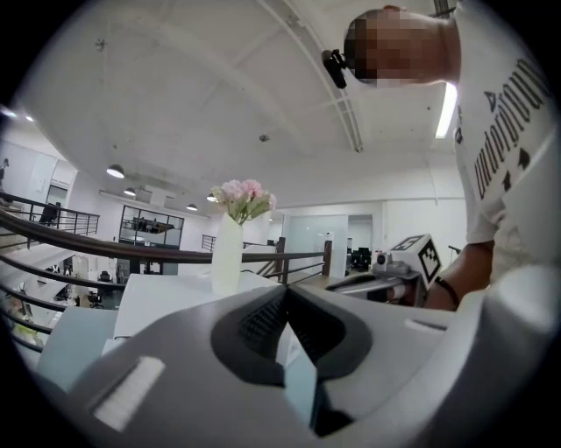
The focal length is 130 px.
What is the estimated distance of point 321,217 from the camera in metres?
4.949

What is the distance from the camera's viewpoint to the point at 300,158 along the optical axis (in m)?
3.591

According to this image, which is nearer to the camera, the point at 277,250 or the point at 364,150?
the point at 364,150

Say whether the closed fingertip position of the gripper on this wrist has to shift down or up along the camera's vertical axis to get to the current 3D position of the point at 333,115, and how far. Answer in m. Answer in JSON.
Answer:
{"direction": "up", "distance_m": 2.115}

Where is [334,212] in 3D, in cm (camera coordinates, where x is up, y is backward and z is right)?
(34.7, -460.8, 188.0)

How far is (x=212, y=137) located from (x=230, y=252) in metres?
3.889

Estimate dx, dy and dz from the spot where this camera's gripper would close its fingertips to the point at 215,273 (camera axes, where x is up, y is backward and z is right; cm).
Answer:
(-6.5, -16.0, -16.2)

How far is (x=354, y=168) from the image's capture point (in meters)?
2.726

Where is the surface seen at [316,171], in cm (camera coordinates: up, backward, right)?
(131.1, -328.4, 87.2)

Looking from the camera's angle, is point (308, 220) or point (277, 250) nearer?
point (277, 250)

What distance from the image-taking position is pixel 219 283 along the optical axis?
0.269 metres

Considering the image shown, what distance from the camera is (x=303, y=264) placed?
159.80 inches

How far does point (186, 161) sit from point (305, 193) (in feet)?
13.907

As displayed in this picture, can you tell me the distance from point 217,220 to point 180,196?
7.125ft

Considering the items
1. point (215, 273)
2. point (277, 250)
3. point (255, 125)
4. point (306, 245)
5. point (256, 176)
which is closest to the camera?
point (215, 273)

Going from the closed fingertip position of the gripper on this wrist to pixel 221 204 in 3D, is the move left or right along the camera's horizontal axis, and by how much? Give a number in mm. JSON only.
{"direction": "left", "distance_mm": 169}

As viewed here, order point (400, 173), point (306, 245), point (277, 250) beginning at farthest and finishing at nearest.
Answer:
1. point (306, 245)
2. point (277, 250)
3. point (400, 173)

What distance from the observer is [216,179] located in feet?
15.656

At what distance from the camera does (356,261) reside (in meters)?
5.363

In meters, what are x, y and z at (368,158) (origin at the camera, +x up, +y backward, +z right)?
(1.448, -2.547, 1.969)

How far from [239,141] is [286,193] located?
1927 millimetres

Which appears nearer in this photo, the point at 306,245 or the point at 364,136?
the point at 364,136

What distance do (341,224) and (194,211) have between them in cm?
639.3

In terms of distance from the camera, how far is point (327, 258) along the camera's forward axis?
2.748 m

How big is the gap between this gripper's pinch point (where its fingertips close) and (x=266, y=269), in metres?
3.469

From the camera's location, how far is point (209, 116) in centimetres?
223.6

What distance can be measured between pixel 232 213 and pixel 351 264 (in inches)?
252.90
